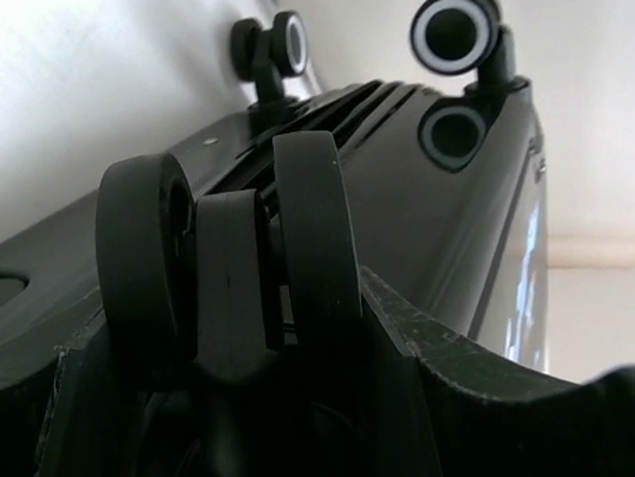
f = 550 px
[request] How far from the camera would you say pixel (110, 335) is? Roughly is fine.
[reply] 0.10 meters
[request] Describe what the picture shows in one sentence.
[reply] A close-up, tilted view shows a dark object with several black wheels, which looks like a suitcase, against pale surfaces.
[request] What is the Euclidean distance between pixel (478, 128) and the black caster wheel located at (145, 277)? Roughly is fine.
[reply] 0.25 meters
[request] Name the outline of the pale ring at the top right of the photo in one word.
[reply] Circular
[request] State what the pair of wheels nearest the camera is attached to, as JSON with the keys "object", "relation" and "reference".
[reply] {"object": "pair of black wheels", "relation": "on", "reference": "dark case"}
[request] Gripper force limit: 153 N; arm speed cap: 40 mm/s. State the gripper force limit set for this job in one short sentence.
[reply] The gripper force limit is 153 N.
